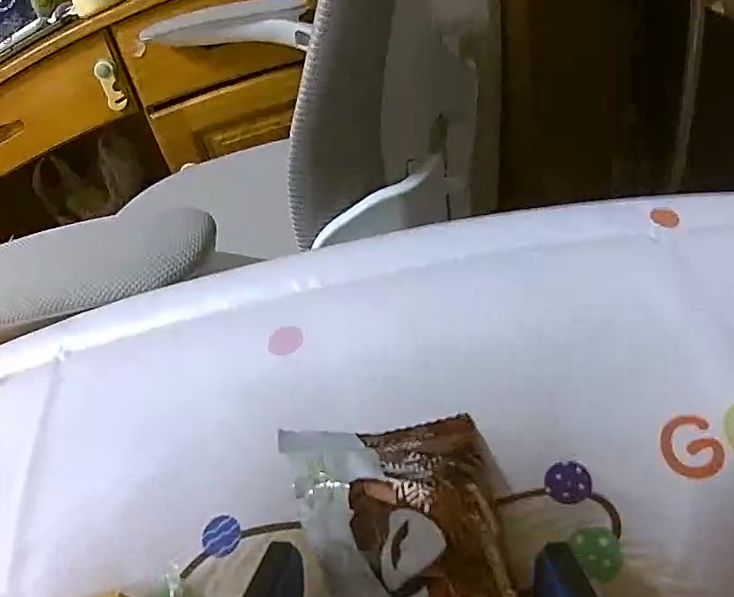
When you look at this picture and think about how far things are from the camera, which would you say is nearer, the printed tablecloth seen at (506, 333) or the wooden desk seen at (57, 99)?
the printed tablecloth

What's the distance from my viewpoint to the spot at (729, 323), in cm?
roughly 15.4 cm

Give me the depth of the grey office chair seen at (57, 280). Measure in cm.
roughly 24.3 cm

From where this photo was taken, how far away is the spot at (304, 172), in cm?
roughly 31.0 cm

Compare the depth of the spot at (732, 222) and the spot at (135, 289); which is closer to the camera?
the spot at (732, 222)

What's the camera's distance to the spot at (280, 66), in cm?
roughly 76.7 cm

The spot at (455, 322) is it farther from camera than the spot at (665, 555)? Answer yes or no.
yes

